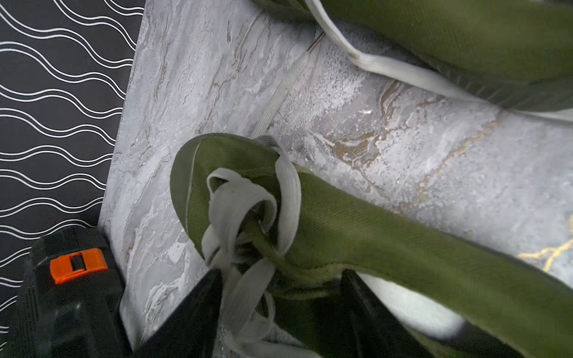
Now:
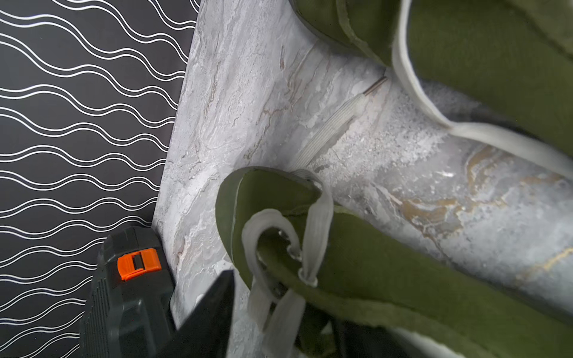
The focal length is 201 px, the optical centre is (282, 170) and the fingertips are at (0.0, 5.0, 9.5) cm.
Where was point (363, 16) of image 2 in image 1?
out of view
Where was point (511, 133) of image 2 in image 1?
[408, 65]
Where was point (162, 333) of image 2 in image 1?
[108, 339]
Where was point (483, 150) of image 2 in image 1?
[391, 86]
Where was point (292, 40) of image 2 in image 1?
[237, 15]
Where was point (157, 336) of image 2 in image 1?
[102, 342]
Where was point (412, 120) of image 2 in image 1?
[338, 71]
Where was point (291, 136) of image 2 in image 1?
[239, 103]
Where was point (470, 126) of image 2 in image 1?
[374, 58]
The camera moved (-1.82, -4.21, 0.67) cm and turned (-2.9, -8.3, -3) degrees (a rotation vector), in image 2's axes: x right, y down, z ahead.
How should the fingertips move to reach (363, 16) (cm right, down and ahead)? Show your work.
In image 1: out of view, so can't triangulate
Estimated depth ≈ 9.6 cm
Right of the camera ≈ 3.9 cm
Down from the camera ≈ -6.9 cm
Offset = (right, down, depth) - fingertips = (3.9, -6.9, 9.6) - (0.0, 5.0, 9.5) = (3.9, -11.9, 0.1) cm
Between the fingers? no
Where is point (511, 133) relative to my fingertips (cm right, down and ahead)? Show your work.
In image 1: (408, 65)
Lens distortion: small
With the camera's turn undone = (408, 65) rotated by (2.9, 8.3, 3) degrees = (465, 47)
Shift in y = 47 - 133 = -86 px
Pixels from centre = 47 - 170 = -123 px
Depth = (focal length · move down - pixels from centre · move ahead) / shift = (201 · (-4.21) - (-123) · 0.67) / (-86) = (-846.21 - (-82.41)) / (-86) = -763.8 / (-86) = 8.9 cm
Right of the camera ≈ 10.2 cm
Down from the camera ≈ -1.5 cm
Offset = (right, down, depth) - fingertips = (10.2, -1.5, 8.9) - (0.0, 5.0, 9.5) = (10.2, -6.5, -0.6) cm
Between the fingers? no
